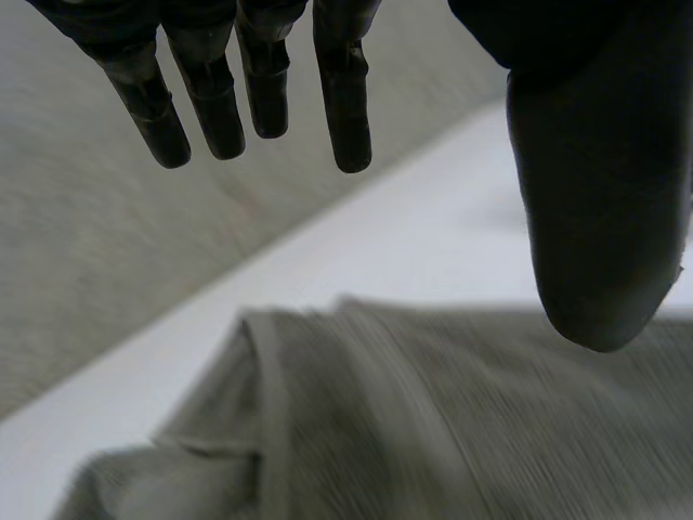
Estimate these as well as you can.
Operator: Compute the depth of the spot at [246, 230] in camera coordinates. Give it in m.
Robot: 0.667m
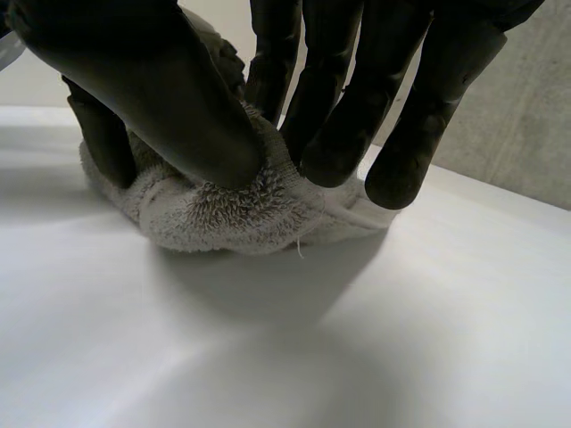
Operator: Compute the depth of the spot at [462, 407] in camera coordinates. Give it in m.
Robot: 0.158m
